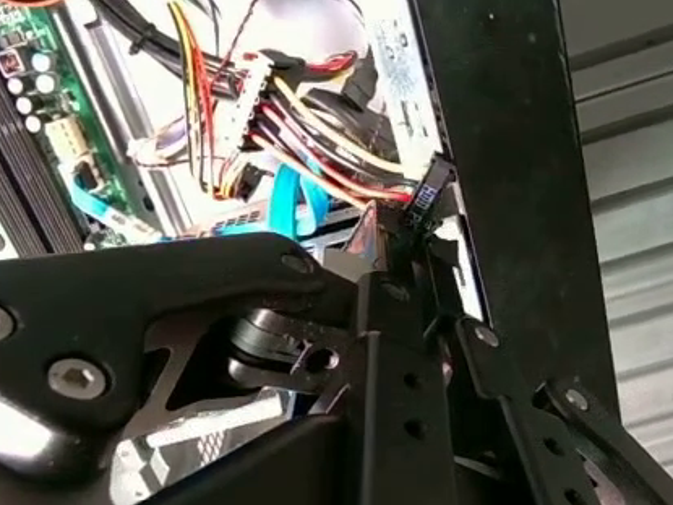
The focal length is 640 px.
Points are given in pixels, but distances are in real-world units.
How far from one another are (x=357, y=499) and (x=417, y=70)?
0.427ft

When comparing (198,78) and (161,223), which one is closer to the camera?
(198,78)

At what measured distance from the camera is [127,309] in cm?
8.5

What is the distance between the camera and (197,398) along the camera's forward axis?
10.9 cm

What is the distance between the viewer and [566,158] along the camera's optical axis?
7.03 inches

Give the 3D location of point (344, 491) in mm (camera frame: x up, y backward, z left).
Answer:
(-28, -73, -1)

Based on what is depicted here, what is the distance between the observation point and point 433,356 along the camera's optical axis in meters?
0.104

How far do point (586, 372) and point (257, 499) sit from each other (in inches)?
6.33

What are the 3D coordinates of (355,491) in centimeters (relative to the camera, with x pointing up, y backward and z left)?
(-2.7, -7.0, -0.2)

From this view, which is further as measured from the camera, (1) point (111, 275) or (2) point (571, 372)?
(2) point (571, 372)

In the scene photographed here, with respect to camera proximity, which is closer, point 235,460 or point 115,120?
point 235,460

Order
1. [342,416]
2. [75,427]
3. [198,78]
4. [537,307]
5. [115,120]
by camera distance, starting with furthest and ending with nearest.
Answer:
1. [115,120]
2. [198,78]
3. [537,307]
4. [342,416]
5. [75,427]

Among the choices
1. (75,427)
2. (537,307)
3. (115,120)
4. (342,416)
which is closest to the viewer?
(75,427)

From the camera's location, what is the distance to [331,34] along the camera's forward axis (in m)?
0.327

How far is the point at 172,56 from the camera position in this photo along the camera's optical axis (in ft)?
0.936

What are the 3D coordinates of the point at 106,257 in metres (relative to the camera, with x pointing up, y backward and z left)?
(-0.001, -0.092, 0.033)

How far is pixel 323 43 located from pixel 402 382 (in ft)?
0.878

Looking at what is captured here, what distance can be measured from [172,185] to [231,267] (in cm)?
26.9

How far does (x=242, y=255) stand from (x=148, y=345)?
0.026m

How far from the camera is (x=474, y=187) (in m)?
0.182

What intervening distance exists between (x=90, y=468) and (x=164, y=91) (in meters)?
0.299

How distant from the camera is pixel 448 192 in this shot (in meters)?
0.189

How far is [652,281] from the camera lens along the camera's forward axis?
38.4 cm
